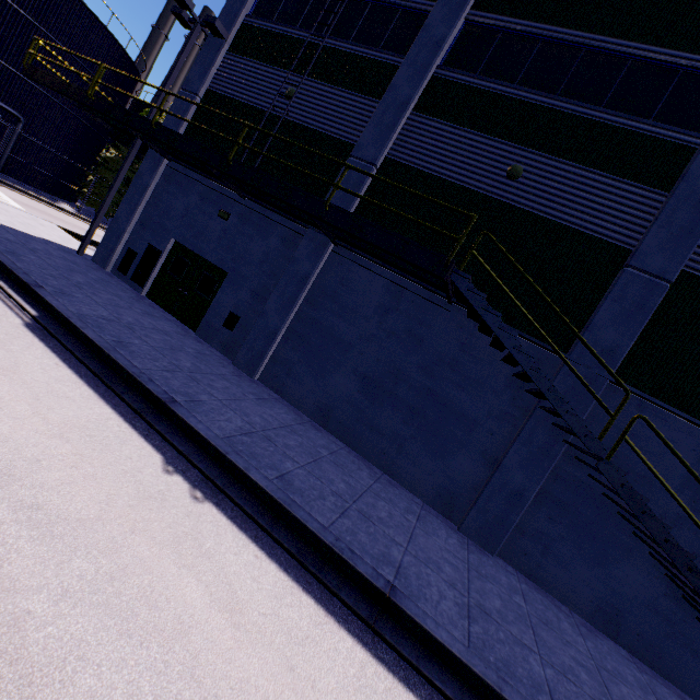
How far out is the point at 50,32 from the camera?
22000 mm

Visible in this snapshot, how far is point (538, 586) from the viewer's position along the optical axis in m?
8.12

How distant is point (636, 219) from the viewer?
8.34 meters

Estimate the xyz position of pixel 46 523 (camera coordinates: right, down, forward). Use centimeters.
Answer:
(-308, 176, 355)

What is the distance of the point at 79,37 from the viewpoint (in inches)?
914

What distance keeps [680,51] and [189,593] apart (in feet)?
47.7

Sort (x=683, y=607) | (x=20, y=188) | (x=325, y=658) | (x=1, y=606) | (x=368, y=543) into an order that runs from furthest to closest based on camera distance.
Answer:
(x=20, y=188)
(x=683, y=607)
(x=368, y=543)
(x=325, y=658)
(x=1, y=606)

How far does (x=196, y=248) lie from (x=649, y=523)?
1386cm

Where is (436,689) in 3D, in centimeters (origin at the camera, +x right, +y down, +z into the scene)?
(105, 412, 424)

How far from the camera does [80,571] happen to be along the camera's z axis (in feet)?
10.8

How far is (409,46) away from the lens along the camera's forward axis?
428 inches

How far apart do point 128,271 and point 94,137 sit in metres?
23.6

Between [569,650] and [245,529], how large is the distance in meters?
6.22

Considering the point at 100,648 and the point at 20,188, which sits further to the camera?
the point at 20,188

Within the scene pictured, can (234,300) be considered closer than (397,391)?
No

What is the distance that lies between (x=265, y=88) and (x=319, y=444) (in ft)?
40.3

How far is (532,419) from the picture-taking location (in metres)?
8.36

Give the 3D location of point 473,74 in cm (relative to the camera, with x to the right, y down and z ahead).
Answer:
(351, -785, 998)

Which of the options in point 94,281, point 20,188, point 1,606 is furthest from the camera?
point 20,188

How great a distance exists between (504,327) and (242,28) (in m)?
14.9

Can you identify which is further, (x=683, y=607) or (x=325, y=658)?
(x=683, y=607)

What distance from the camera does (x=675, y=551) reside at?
5.39 metres

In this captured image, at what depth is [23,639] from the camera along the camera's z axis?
2643 mm
